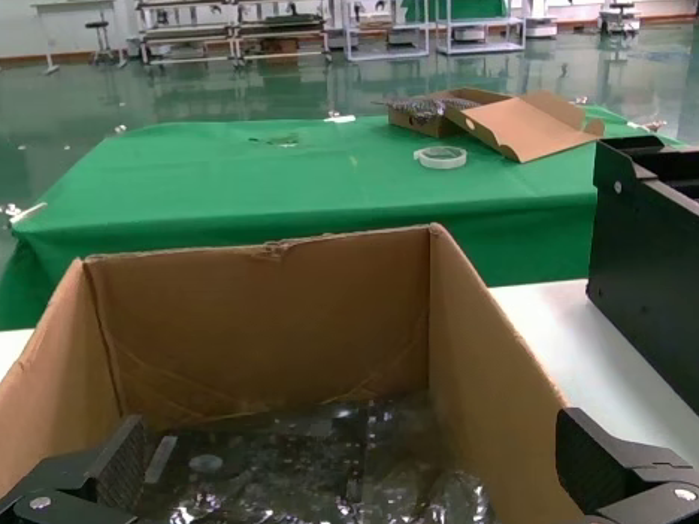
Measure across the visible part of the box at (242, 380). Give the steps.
Actual size ≈ 25.8 cm
Opposite edges: (5, 377), (552, 384)
Size in pixels = √((552 − 5)² + (384 − 377)²) = 547 px
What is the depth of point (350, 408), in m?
0.439
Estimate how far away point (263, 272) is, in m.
0.397
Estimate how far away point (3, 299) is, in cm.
87.5
